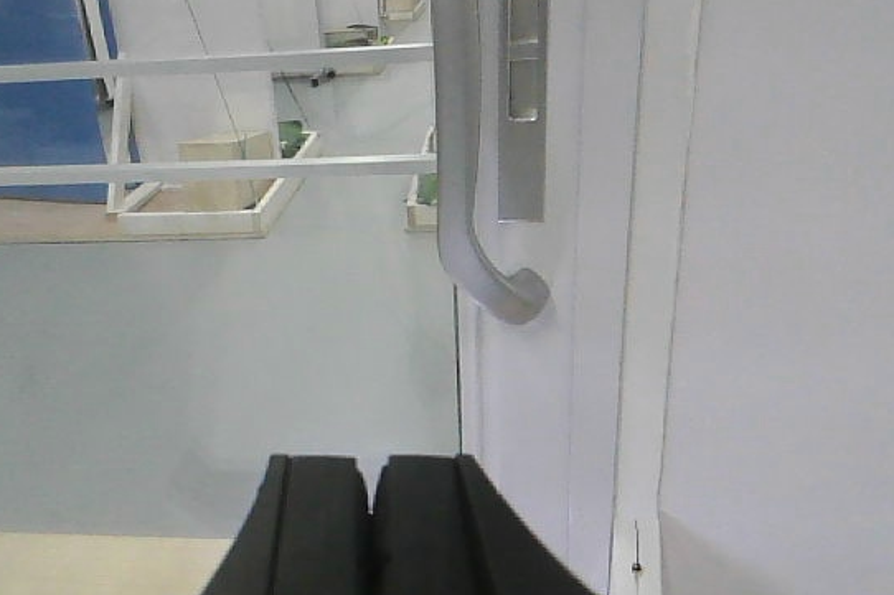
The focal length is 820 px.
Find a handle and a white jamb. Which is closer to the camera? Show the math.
Handle: at (459, 144), depth ≈ 43.7 cm
White jamb: at (639, 257), depth ≈ 51.1 cm
Comparison: 43.7 < 51.1
Answer: handle
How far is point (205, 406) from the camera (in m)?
0.63
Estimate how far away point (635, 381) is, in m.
0.55
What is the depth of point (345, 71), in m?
0.49
